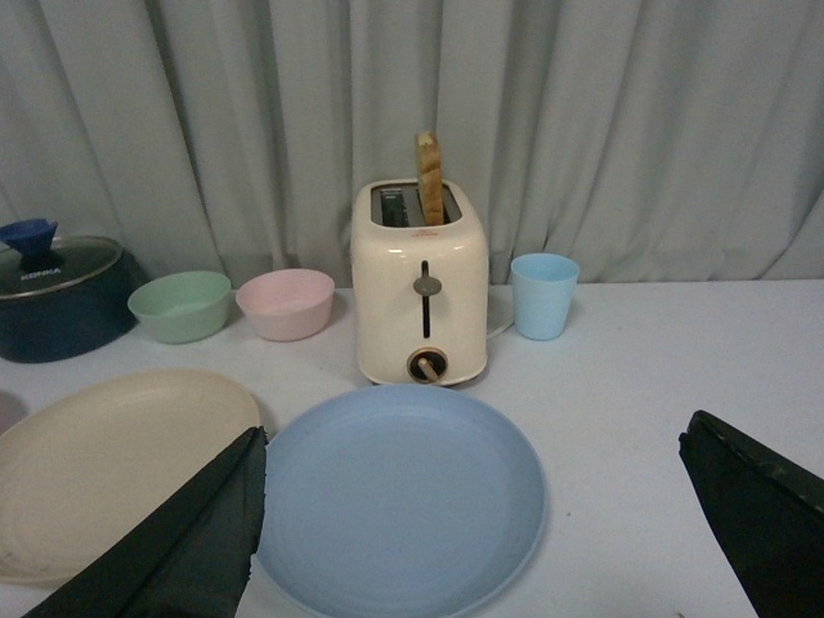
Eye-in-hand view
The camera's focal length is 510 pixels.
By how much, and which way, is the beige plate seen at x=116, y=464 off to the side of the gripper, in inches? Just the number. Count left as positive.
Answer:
10.4
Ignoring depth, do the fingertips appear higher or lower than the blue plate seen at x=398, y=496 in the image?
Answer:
higher
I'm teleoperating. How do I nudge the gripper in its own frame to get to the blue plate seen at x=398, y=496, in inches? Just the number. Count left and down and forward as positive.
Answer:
(0.8, 10.1, 8.0)
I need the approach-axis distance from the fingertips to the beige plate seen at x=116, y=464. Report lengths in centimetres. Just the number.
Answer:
23.9
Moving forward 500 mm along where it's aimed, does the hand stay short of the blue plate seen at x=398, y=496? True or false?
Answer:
false
